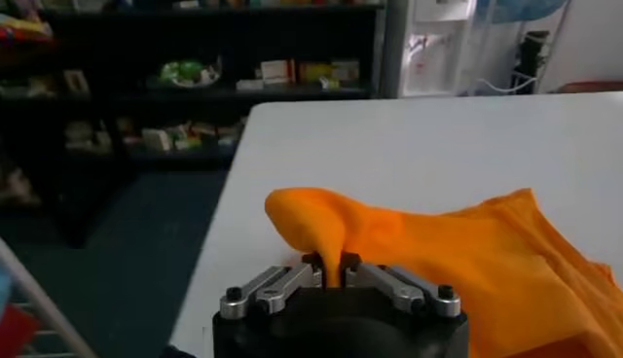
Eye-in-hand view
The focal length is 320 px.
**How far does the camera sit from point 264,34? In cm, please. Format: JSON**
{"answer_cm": 168.8}

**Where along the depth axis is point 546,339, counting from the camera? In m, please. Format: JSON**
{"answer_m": 0.229}

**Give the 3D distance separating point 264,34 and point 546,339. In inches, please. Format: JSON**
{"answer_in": 69.5}

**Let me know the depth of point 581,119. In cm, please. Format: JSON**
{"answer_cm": 51.0}

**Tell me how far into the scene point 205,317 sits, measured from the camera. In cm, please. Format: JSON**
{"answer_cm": 24.7}

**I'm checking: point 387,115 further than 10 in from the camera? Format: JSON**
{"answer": true}

